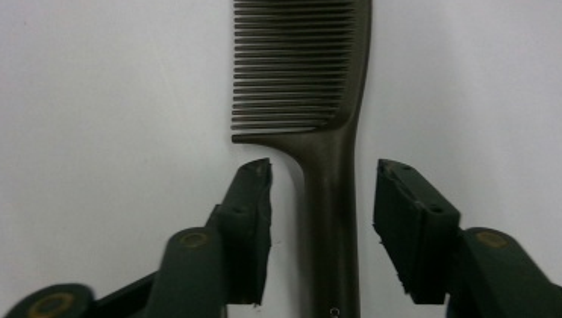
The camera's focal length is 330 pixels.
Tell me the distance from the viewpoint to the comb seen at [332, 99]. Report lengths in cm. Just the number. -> 12.7
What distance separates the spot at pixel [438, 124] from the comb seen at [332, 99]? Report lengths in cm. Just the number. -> 4.5
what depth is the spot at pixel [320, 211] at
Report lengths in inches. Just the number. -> 4.2
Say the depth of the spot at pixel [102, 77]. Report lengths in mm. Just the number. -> 128
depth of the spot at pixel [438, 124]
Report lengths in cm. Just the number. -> 13.1
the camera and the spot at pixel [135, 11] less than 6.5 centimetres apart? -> no
